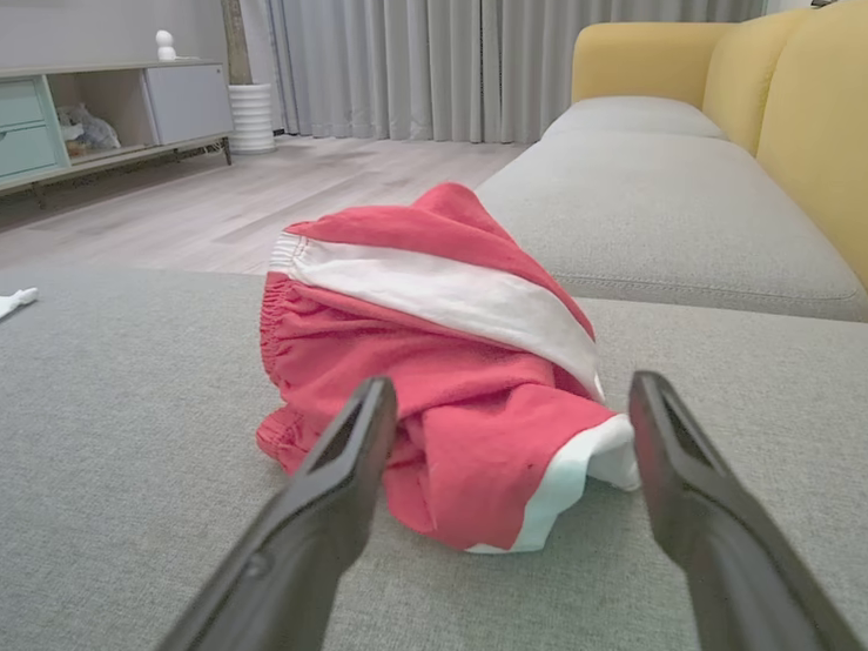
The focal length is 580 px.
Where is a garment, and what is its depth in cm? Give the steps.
Location: (412, 297)
Endpoints: (384, 206), (474, 550)
Apparent span = sqrt((474 - 384)**2 + (550 - 206)**2) = 356 px
Actual span ~ 15.0 cm
Distance from the camera = focal length * actual span / apparent span = 580 * 15.0 / 356 = 24.4 cm
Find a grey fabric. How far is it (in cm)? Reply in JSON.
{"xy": [647, 213], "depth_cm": 76.5}
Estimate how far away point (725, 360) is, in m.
0.374
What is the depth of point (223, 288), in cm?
48.6
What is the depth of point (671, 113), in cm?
207.1
